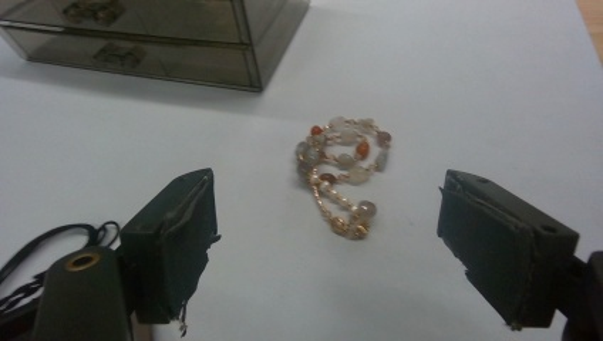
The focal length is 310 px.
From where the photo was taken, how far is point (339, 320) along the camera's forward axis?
0.13 m

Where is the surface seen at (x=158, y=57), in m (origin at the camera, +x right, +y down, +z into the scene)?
(-0.105, -0.083, 0.228)

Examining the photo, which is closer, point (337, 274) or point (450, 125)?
point (337, 274)

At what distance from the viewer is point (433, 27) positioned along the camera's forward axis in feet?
0.85

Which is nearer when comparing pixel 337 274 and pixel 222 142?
pixel 337 274

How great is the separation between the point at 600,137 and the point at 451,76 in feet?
0.30

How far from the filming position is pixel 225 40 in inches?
7.85

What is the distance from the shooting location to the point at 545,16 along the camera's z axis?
0.26m

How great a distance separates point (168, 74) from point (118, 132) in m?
0.06

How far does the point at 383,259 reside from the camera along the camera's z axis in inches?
5.84

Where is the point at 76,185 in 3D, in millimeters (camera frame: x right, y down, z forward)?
(-140, 10, 190)

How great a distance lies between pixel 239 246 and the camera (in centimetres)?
15.8

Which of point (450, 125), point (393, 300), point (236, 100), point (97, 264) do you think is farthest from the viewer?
point (236, 100)

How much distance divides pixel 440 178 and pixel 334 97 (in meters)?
0.09

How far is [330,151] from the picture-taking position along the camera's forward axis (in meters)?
0.19

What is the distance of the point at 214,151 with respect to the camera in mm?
197

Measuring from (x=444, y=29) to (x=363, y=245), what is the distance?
0.674 feet
